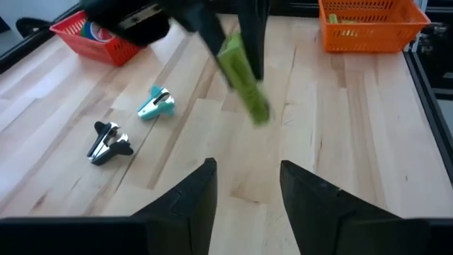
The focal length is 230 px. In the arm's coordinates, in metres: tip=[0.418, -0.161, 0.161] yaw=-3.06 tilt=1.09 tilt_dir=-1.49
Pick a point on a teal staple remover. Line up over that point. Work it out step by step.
Teal staple remover: at (156, 105)
Going straight down, the gripper lands at: (238, 254)
Error right in the picture: about -0.112 m
Error up in the picture: about 0.186 m
Picture right, in the arm's axes = (cos(yaw), sin(yaw)) = (cos(-3.06), sin(-3.06)) = (-0.997, -0.082)
Picture up, in the arm's axes = (-sin(yaw), cos(yaw)) = (0.082, -0.997)
Move = error right * picture right + error up * picture up = -0.112 * (-0.997, -0.082) + 0.186 * (0.082, -0.997) = (0.127, -0.176) m
Target = tip + move = (0.418, -0.161) + (0.127, -0.176) = (0.545, -0.337) m
Distance to move = sqrt(0.127^2 + (-0.176)^2) = 0.217 m
Lined up to begin with (within 0.02 m)? 0.217 >= 0.02, so no
